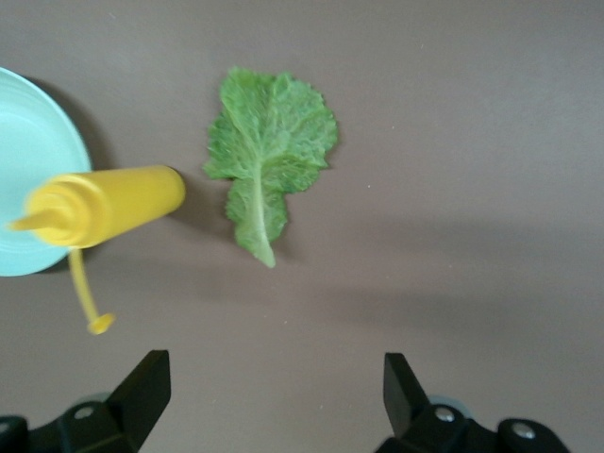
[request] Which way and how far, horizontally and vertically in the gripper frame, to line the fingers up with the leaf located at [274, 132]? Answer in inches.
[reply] left: 0.6 in, then up: 4.9 in
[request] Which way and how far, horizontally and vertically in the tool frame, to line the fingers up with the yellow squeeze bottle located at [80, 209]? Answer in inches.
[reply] left: 4.7 in, then up: 2.5 in
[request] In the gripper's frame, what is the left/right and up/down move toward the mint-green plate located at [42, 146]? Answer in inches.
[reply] left: 9.4 in, then up: 4.6 in
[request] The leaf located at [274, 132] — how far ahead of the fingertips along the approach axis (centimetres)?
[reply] 17.6 cm
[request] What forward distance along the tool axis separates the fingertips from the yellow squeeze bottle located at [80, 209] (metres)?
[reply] 0.058 m
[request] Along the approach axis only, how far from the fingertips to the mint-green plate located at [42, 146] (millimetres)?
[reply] 199 mm
